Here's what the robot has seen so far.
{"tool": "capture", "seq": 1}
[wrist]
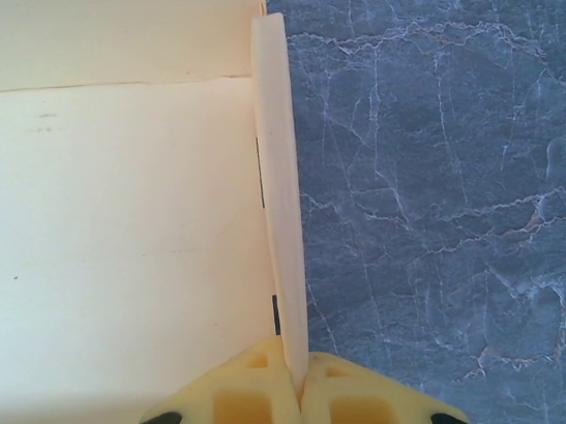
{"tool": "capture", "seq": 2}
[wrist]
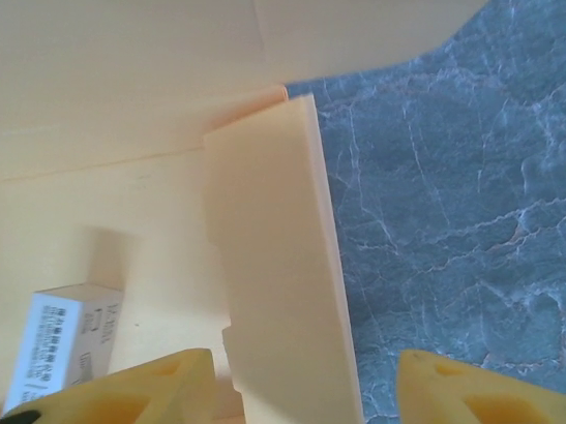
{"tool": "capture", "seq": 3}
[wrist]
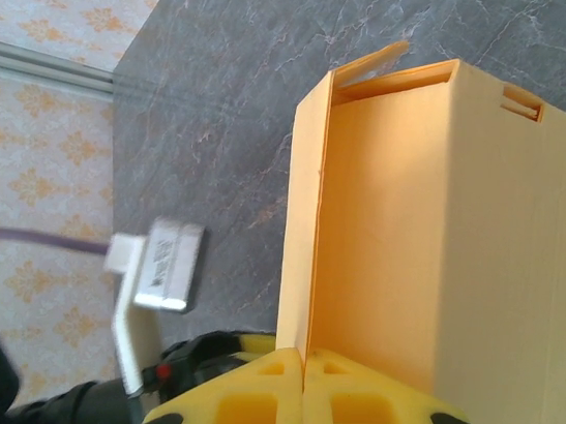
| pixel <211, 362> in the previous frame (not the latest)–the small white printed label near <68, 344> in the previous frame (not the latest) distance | 57mm |
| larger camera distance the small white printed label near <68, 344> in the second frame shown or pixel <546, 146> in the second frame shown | pixel <546, 146> in the second frame shown |
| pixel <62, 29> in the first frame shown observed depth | 109mm |
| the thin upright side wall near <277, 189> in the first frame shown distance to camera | 77mm |
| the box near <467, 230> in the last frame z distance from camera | 87mm |
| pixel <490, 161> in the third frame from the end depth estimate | 136mm |
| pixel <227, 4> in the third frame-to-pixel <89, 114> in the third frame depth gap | 326mm |
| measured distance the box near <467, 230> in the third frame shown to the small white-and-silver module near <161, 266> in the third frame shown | 138mm |
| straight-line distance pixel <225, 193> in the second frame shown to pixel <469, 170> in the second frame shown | 96mm |
